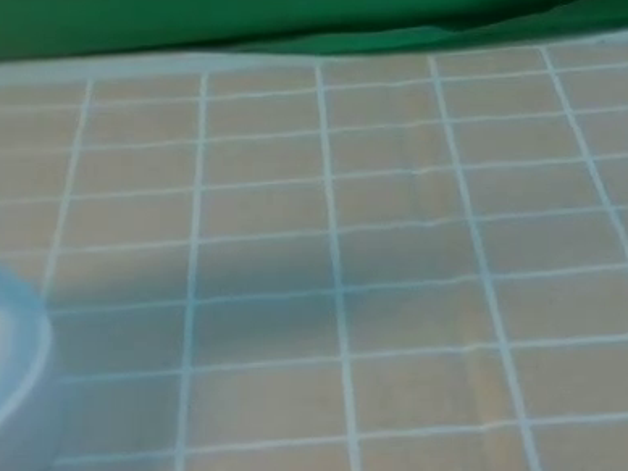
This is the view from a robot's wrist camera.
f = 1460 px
Quick sanity check: the point at (18,292) more than 0.9 m out from the camera?
no
What's the distance to the point at (391,460) from the camera position?
0.392 m
Checking: how far is the point at (536,260) from my camera right now?
0.476 m
Which one is closer up, the point at (155,129) or the point at (276,262)?
the point at (276,262)
What depth would a depth sensor at the camera report for the point at (599,295)?
0.455 m
For this image, determine the depth of the point at (431,442).
0.397 m
Roughly how far is the point at (18,292) from the point at (599,295) in the actual scene?
0.177 m
